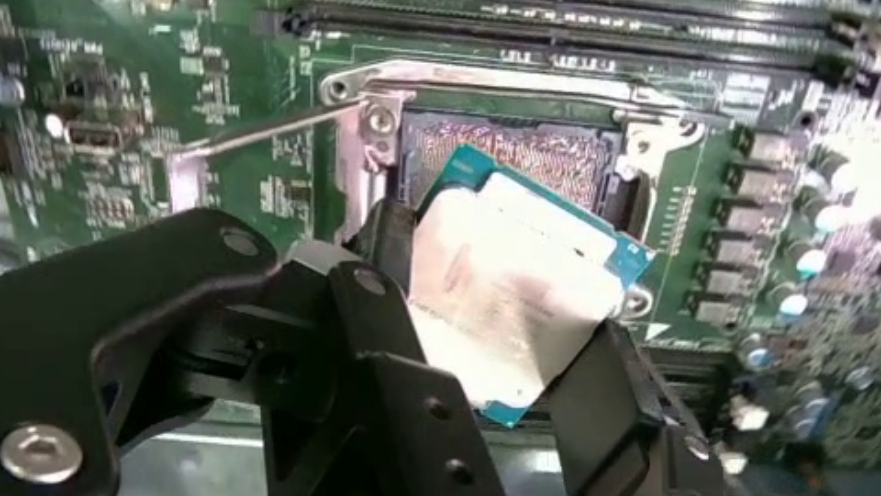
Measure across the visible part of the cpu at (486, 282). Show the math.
Actual span ≈ 4.4 cm
Opposite edges: (411, 235), (584, 343)
Span in the image = sqrt((584 - 411)^2 + (343 - 235)^2) = 204 px
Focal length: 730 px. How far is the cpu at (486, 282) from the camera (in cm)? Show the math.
Depth = focal length * actual span / span in the image = 730 * 4.4 / 204 = 15.7 cm
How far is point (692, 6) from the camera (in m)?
0.178
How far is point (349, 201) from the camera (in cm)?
19.7
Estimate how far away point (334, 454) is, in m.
0.093
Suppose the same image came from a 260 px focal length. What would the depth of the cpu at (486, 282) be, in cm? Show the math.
Depth = focal length * actual span / span in the image = 260 * 4.4 / 204 = 5.6 cm
